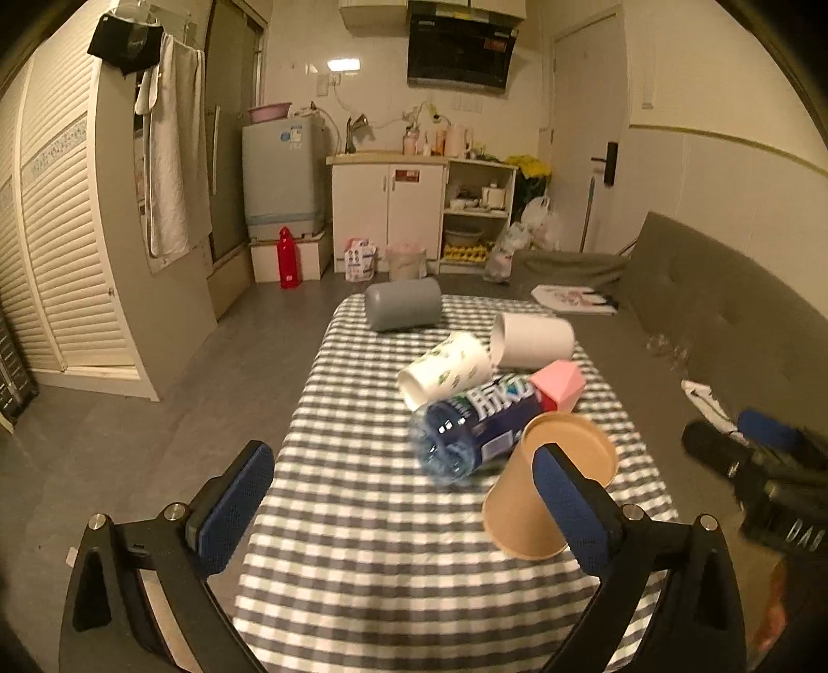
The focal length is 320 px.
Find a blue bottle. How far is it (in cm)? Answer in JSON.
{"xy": [458, 433], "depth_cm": 22.8}
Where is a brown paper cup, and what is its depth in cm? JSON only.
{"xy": [518, 522], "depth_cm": 18.4}
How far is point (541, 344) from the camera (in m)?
0.359
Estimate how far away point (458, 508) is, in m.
0.234
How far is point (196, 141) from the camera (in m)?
0.914
